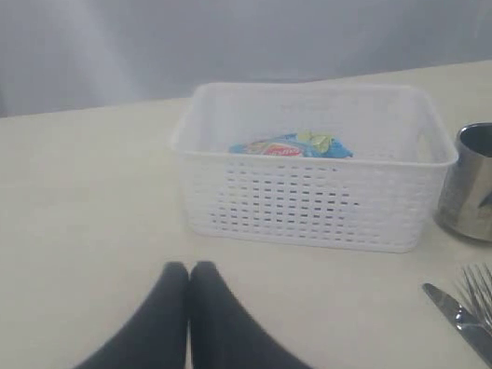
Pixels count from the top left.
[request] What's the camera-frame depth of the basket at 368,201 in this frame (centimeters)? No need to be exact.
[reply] Depth: 35 cm.
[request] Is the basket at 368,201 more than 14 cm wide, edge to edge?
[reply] Yes.
